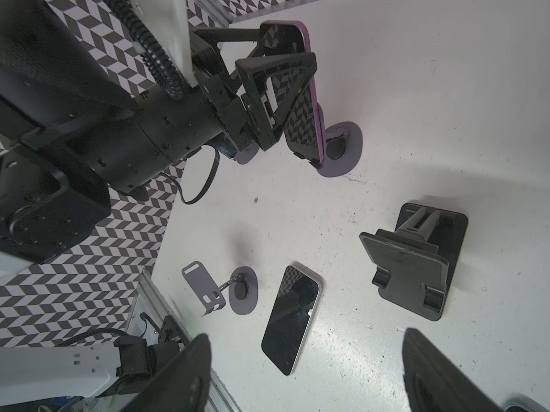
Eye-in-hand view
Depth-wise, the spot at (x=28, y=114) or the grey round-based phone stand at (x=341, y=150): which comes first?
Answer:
the spot at (x=28, y=114)
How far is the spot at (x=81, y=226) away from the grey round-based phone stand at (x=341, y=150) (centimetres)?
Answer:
31.1 centimetres
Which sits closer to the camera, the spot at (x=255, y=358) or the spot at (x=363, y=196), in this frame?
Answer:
the spot at (x=363, y=196)
